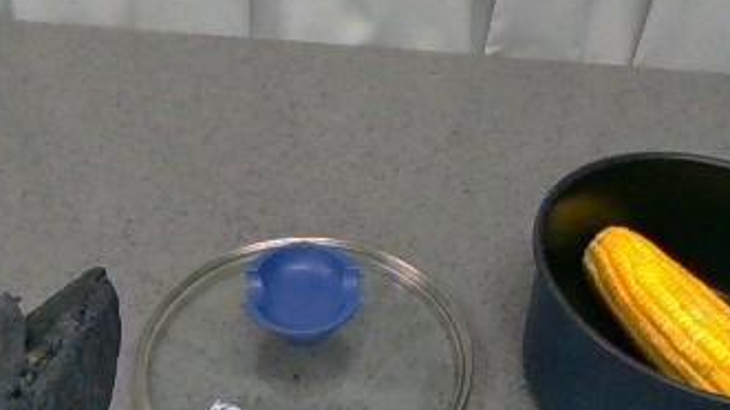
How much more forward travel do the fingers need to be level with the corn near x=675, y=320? 9.1 inches.
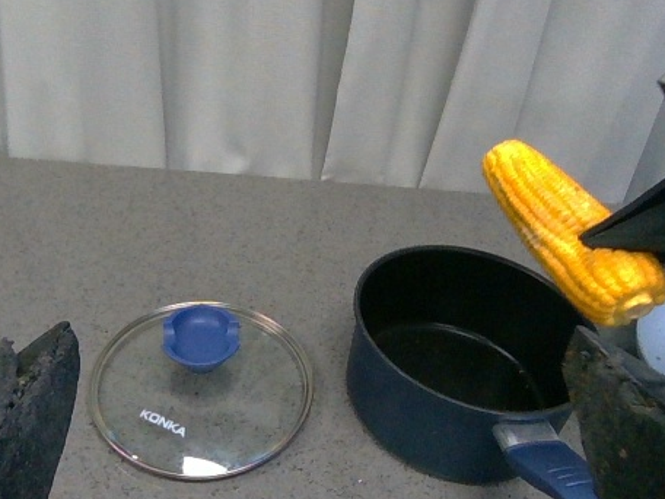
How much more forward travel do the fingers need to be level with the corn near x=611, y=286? 5.7 inches.
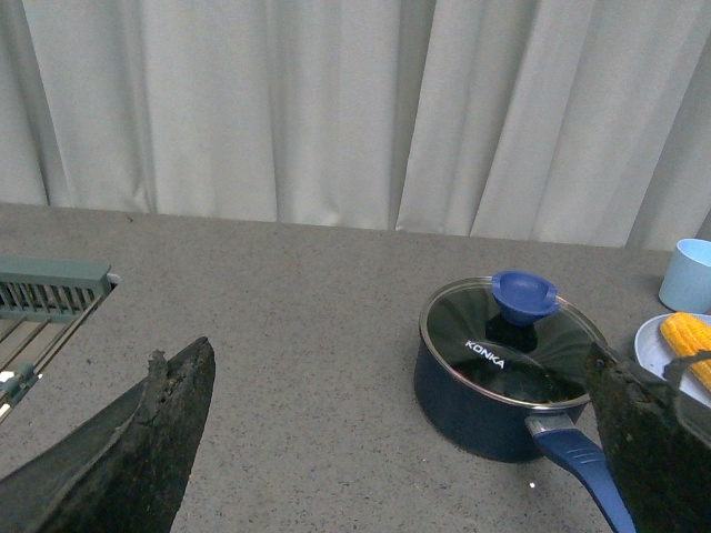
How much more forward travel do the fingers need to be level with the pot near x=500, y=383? 7.3 inches.
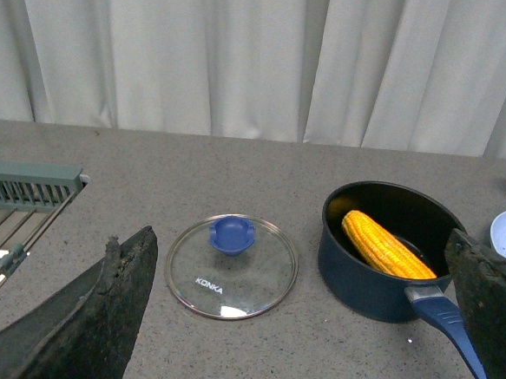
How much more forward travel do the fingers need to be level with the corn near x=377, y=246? 9.1 inches.
